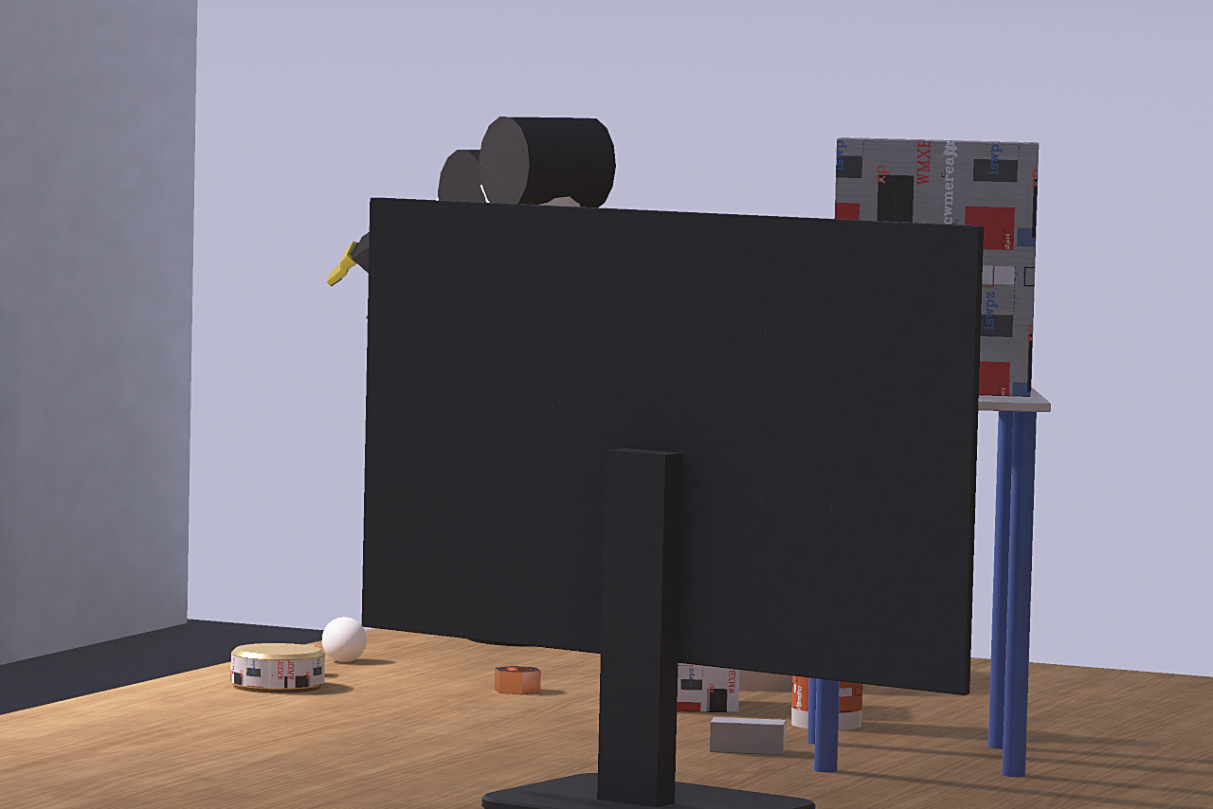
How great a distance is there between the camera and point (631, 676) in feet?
11.336

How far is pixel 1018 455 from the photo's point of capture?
3.681m

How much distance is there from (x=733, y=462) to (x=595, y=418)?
0.130 meters

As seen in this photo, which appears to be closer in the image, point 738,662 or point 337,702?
point 738,662

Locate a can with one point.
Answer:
(278, 668)

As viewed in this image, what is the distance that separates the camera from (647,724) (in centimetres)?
344.9

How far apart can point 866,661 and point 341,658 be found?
101.6cm

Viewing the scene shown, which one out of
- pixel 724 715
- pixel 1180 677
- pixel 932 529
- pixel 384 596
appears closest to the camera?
pixel 932 529

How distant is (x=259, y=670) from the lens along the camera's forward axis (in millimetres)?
4076

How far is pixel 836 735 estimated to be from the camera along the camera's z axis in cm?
370.2

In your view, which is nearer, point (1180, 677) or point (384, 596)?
point (384, 596)

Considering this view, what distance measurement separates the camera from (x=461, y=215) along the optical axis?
3.556 meters

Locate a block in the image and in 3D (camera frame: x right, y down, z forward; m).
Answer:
(748, 735), at (0.119, 0.277, 3.788)

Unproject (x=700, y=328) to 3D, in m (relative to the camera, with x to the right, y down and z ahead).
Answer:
(0.072, -0.058, 3.435)

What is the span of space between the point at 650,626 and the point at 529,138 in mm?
1035

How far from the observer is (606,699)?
3469 mm

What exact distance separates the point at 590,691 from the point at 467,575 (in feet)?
1.937

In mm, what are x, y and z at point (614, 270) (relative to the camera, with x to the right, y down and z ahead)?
(6, -103, 3477)

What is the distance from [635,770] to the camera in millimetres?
3458
